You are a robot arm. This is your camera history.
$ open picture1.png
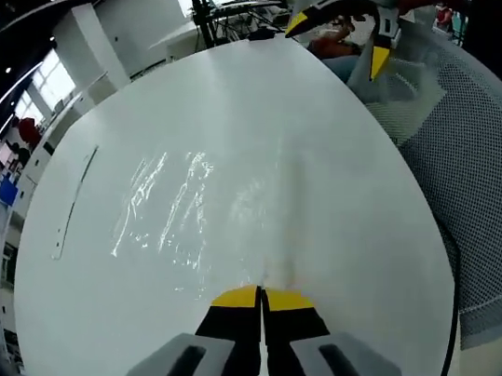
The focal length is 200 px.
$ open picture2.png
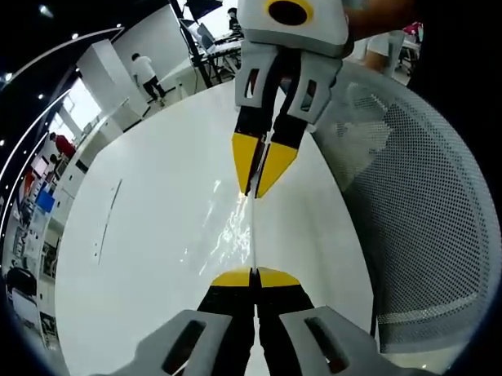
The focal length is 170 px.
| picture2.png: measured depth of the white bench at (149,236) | 0.302m |
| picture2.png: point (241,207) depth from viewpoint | 0.281m |
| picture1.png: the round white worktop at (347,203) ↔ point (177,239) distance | 0.183m |
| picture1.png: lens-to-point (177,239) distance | 0.200m |
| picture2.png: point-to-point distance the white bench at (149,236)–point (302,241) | 0.291m |
